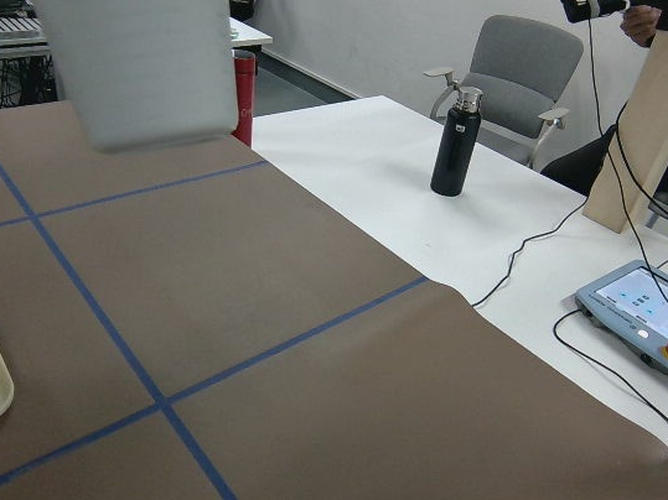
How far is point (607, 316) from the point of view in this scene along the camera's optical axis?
91.2 centimetres

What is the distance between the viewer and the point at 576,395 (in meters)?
0.656

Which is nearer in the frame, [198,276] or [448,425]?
[448,425]

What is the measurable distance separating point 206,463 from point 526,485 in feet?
0.999

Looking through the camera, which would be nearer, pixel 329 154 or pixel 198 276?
pixel 198 276

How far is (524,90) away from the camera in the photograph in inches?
92.99

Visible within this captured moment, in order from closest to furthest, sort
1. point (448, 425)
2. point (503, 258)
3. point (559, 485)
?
point (559, 485) < point (448, 425) < point (503, 258)

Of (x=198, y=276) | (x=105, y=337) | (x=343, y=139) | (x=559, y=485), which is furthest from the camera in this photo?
(x=343, y=139)

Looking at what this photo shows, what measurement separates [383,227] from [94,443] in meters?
0.693

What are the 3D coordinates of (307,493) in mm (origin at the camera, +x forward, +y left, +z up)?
(518, 23, -220)

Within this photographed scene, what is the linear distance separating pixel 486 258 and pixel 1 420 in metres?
0.806

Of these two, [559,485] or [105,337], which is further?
[105,337]

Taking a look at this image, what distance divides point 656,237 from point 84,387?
1.136 meters

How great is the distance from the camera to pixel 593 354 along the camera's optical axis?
87.8 centimetres

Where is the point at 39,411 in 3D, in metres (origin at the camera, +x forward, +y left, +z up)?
(0.556, 0.284, -0.156)

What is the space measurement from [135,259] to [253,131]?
2.298 ft

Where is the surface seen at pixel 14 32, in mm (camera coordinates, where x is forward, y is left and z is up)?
(1584, 880, 599)

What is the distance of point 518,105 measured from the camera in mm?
2350

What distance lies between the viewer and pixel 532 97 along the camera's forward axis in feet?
7.668

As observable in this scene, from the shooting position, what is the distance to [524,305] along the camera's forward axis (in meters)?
0.962

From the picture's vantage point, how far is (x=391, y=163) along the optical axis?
1.348 metres

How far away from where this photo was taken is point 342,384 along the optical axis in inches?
24.79

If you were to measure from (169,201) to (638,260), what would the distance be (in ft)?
2.793
